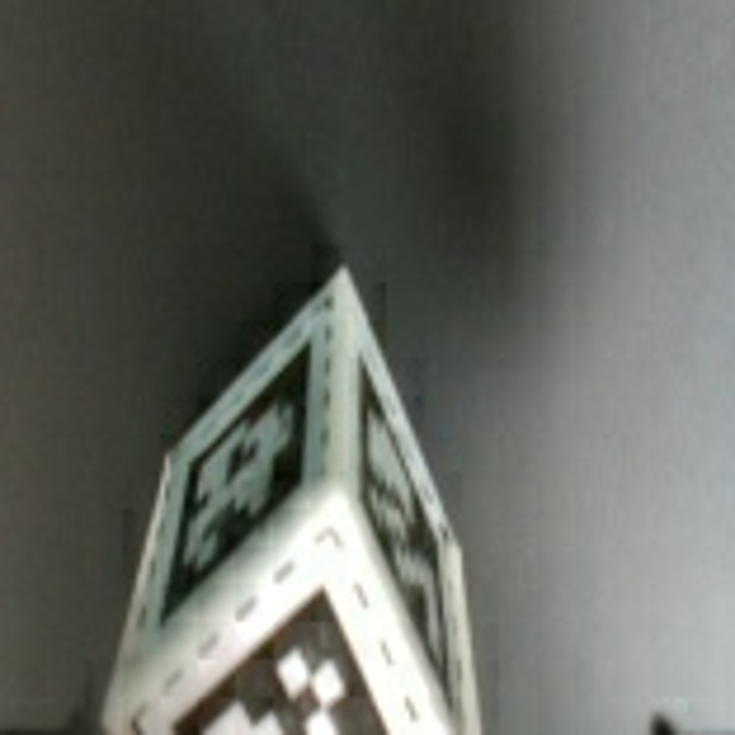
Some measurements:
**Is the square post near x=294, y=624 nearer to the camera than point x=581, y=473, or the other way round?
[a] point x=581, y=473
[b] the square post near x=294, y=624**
[b]

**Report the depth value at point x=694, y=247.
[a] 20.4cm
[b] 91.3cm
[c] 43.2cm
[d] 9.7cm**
[d]

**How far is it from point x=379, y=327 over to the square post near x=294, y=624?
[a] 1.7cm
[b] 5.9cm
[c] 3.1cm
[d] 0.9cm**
[c]

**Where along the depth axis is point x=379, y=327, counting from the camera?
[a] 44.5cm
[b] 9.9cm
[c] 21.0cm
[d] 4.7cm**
[b]

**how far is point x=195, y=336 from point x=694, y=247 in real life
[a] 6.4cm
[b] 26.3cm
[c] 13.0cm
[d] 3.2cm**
[a]

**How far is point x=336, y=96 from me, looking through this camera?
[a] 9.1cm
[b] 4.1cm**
[a]

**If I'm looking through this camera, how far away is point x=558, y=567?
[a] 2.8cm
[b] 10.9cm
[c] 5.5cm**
[b]

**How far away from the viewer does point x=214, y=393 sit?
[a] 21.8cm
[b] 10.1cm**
[b]

